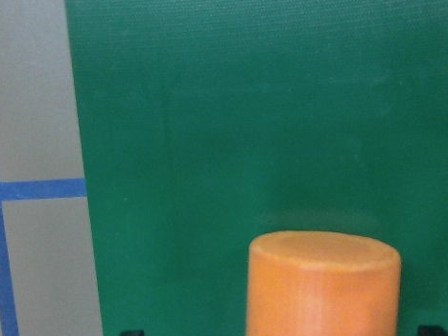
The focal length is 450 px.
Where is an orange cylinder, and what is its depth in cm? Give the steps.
Location: (323, 288)
Edges: (246, 318), (395, 324)
Span in the image = √((395 − 246)² + (324 − 318)²) = 149 px
Physical span ≈ 4.5 cm
Distance = focal length × physical span ÷ span in the image = 450 × 4.5 ÷ 149 = 13.6 cm
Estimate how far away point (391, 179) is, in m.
0.150
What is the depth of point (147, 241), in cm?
16.0
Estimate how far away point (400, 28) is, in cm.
14.5
